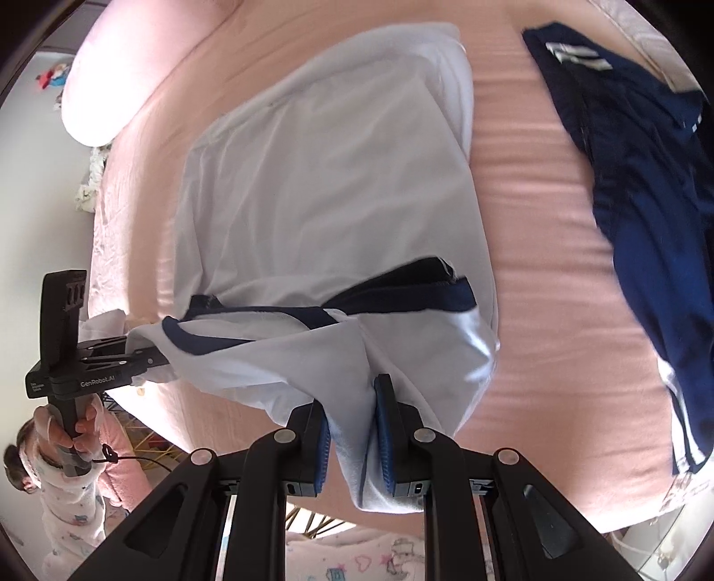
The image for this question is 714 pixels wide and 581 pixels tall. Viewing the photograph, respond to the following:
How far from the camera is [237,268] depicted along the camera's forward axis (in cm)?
26.6

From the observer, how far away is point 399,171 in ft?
0.62

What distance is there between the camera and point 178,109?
0.37 m

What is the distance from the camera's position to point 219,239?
0.933 ft

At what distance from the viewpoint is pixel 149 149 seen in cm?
42.4

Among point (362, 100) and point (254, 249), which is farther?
point (254, 249)

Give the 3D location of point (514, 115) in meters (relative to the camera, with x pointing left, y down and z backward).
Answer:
(-0.119, -0.149, -0.145)

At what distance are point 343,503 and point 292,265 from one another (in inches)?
9.19

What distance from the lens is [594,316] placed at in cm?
13.4

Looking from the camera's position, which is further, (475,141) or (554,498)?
(475,141)

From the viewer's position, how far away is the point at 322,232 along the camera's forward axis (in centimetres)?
22.0

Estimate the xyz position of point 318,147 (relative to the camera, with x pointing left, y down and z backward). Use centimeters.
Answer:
(3.6, -15.1, -22.1)

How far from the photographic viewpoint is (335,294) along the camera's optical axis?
0.21 metres

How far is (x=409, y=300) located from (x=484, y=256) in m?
0.06

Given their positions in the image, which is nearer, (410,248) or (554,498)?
(554,498)

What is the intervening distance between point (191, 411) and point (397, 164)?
40.8 cm

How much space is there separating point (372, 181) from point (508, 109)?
0.13 metres
